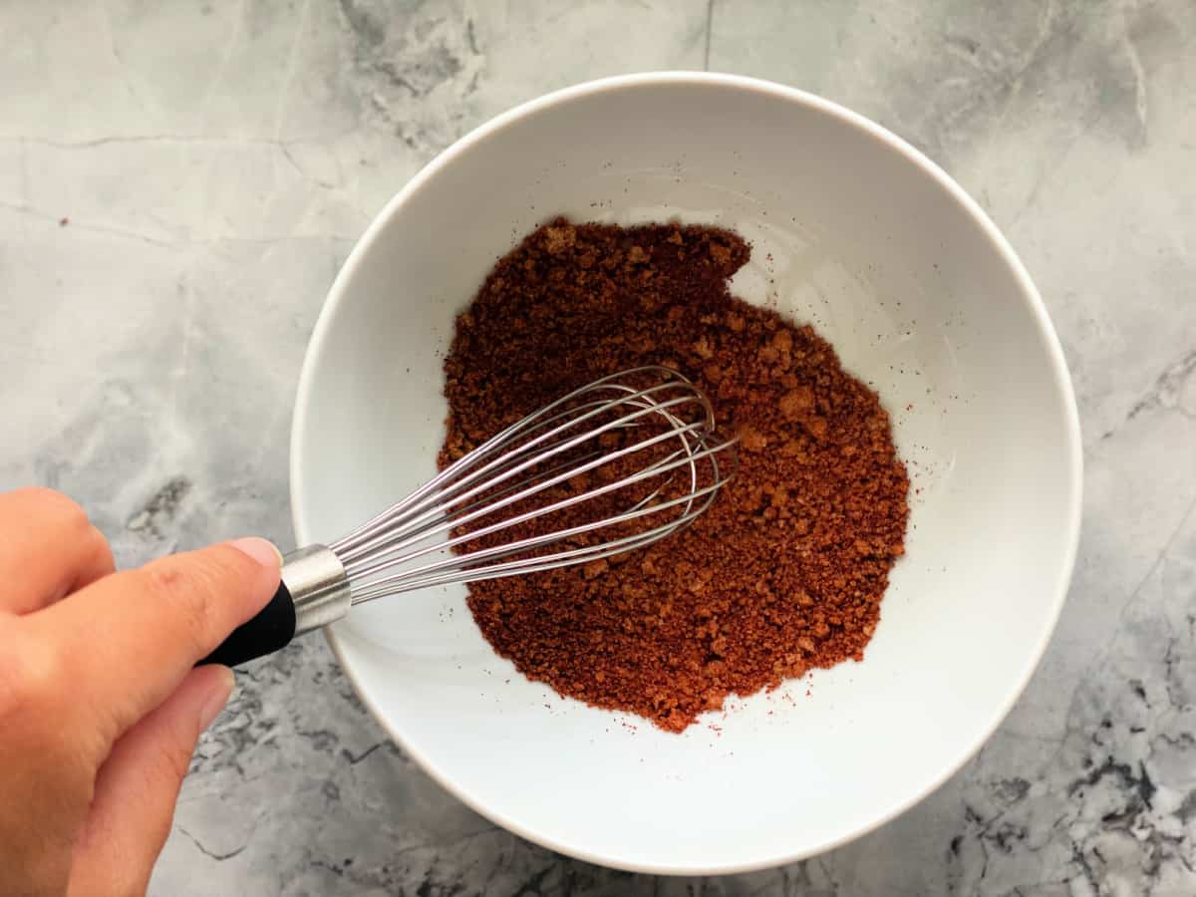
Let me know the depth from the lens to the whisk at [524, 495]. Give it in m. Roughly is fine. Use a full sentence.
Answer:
The picture puts the whisk at [524, 495] at a depth of 0.38m.
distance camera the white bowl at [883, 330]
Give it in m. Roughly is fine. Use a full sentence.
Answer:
The white bowl at [883, 330] sits 0.42m from the camera.
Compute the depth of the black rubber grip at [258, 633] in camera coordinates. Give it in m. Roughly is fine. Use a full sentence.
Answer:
The distance from the camera to the black rubber grip at [258, 633] comes out to 0.34m.
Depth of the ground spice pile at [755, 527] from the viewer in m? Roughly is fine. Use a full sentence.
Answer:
The depth of the ground spice pile at [755, 527] is 0.42m.
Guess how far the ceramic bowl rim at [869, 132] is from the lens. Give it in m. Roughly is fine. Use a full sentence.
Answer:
Judging by eye, the ceramic bowl rim at [869, 132] is 0.37m from the camera.
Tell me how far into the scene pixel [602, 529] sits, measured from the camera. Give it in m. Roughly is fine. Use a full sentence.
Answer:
In this image, the depth of pixel [602, 529] is roughly 0.42m.
